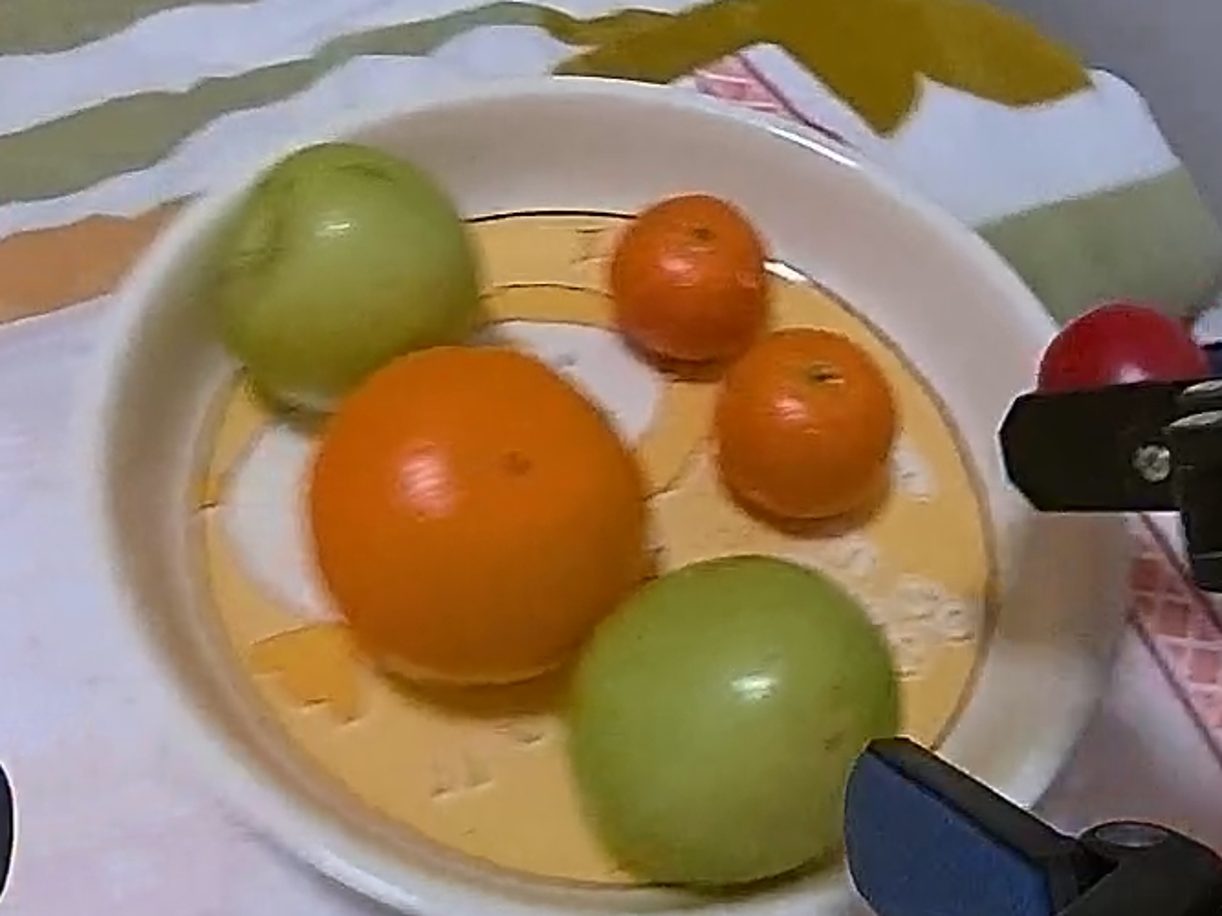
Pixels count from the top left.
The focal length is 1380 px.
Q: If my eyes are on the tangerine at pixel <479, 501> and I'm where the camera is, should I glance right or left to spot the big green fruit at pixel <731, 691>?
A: Right
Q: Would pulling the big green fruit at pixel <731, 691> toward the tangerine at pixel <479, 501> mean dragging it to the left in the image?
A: Yes
